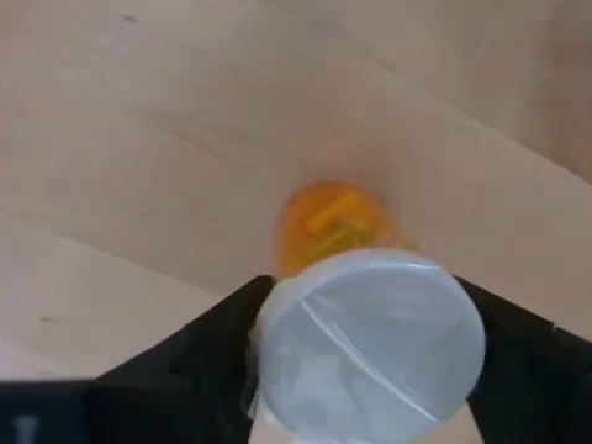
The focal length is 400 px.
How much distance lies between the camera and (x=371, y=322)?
7.4 cm

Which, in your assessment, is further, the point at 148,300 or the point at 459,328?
the point at 148,300

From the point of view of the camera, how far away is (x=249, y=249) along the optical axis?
14.1 cm

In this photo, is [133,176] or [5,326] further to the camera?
[5,326]

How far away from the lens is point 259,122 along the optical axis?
0.125m

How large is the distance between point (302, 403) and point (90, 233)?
0.323ft

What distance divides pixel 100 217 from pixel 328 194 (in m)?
0.076

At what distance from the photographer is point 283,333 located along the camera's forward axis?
7.5 centimetres

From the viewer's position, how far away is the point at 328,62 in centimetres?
11.9

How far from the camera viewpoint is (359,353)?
2.96 inches

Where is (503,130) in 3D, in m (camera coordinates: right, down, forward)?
(0.068, -0.030, 0.125)

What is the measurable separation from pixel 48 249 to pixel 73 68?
6.1cm

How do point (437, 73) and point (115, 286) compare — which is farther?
point (115, 286)

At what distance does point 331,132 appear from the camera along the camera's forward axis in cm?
12.6

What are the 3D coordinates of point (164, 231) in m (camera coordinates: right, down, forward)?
(-0.044, 0.003, 0.139)

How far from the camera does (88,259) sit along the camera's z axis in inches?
5.62

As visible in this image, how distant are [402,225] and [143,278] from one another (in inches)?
3.68

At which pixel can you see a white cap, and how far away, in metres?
[363,339], 0.075 metres
